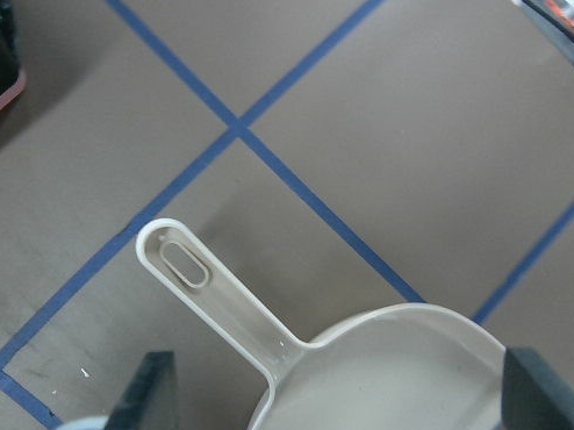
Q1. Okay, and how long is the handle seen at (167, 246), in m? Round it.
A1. 0.15 m.

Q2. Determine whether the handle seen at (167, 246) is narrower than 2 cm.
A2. No.

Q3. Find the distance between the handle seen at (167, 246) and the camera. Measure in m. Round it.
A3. 0.39 m.

